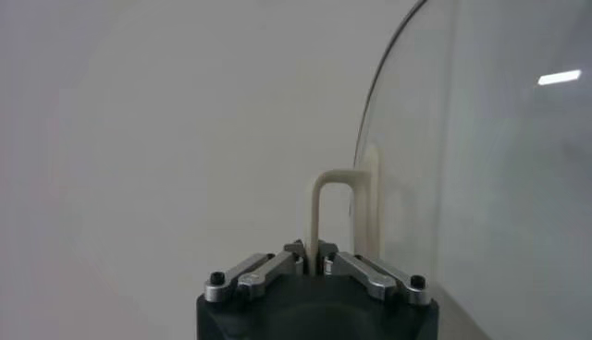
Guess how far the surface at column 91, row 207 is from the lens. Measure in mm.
649 millimeters from the camera.
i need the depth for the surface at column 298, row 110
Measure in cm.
It's about 58.7 centimeters away.
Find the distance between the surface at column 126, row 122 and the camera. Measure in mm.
Its depth is about 623 millimeters.
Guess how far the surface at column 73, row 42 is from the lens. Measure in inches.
24.1 inches or so.
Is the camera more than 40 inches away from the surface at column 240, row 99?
no
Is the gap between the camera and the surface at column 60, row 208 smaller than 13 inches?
no
